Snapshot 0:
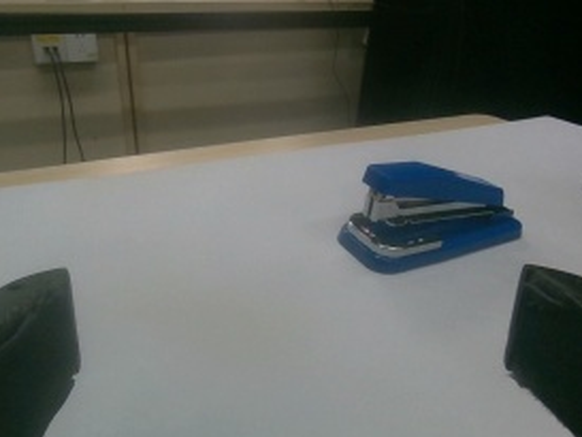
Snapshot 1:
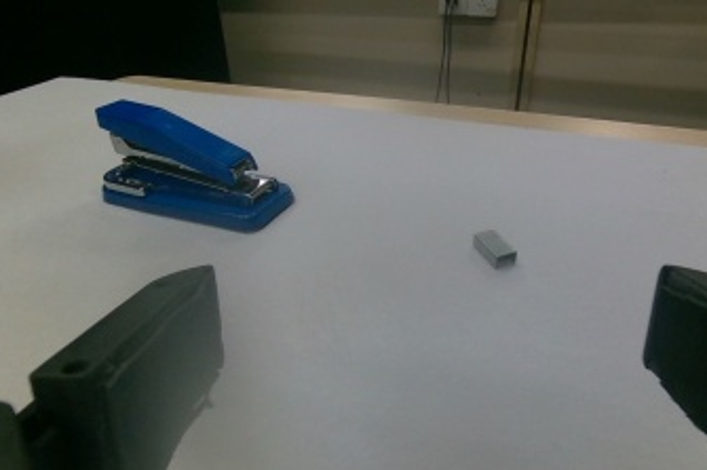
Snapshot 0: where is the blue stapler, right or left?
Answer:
right
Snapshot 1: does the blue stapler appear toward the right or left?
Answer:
left
